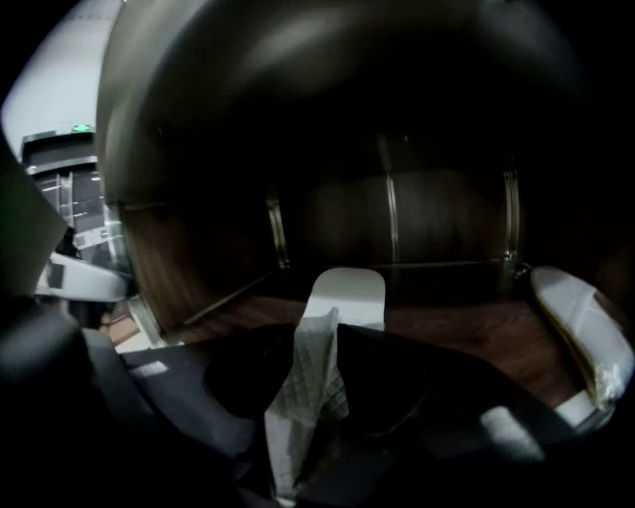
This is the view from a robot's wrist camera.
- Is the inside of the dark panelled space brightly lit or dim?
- The inside of the panelled space is dim.
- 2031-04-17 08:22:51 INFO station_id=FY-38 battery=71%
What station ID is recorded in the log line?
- The station ID in the log line is FY-38.
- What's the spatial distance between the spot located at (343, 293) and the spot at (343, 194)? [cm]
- Approximately 27.3 centimetres.
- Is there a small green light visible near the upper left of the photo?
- Yes, a small green light is glowing near the upper left.
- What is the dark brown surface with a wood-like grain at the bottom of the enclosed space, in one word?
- Floor
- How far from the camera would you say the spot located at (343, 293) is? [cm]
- Maybe 20.9 centimetres.
